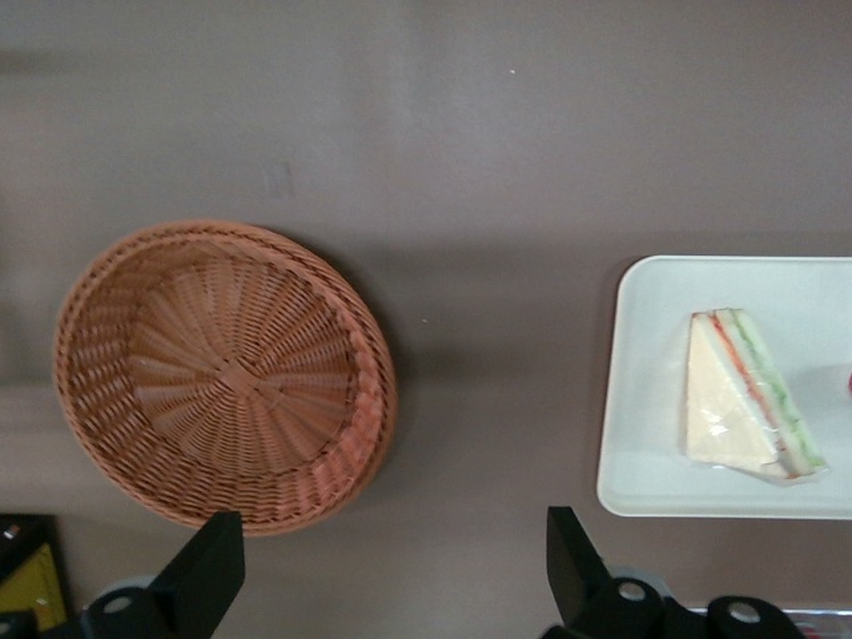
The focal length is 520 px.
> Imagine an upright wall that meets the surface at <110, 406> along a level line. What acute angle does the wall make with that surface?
Approx. 33 deg
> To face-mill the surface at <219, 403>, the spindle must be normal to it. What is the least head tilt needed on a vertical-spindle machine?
Approx. 4 deg
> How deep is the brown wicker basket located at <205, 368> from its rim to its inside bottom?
Approx. 0.051 metres
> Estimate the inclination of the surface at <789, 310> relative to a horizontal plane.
Approx. 1 deg
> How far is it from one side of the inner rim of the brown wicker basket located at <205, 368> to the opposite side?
Approx. 0.267 metres
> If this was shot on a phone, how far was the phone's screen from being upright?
Approx. 74 deg
